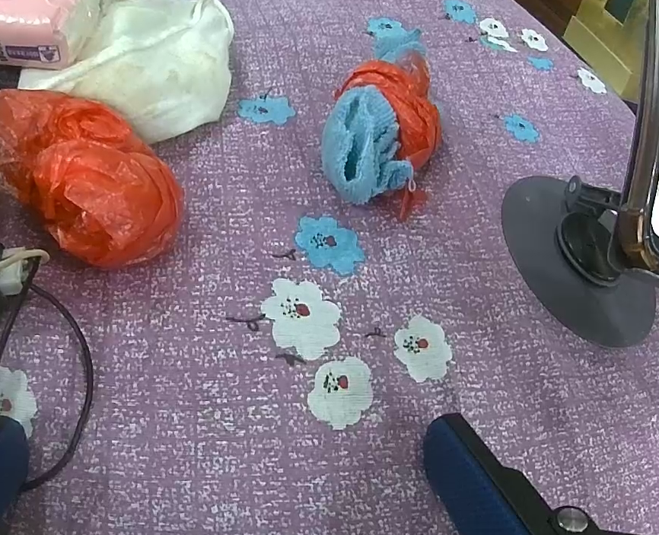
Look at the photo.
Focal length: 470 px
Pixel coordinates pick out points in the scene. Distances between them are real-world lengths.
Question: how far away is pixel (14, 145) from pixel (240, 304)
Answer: 75 millimetres

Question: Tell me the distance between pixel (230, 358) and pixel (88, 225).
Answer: 50 millimetres

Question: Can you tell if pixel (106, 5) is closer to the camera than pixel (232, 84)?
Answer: yes

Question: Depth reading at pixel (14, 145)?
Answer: 97 millimetres

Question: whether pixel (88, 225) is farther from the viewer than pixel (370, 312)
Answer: no

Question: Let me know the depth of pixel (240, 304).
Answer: 129 millimetres

